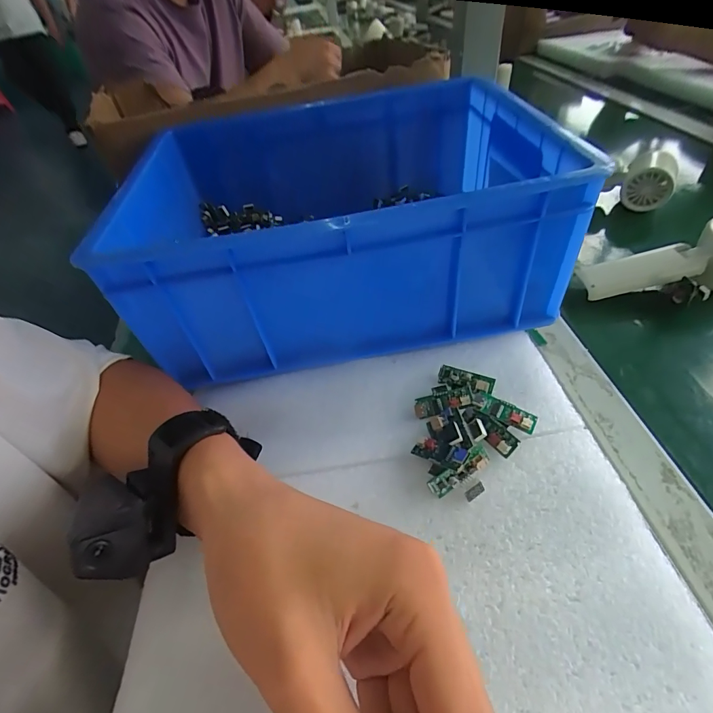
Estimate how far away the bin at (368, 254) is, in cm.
38.0
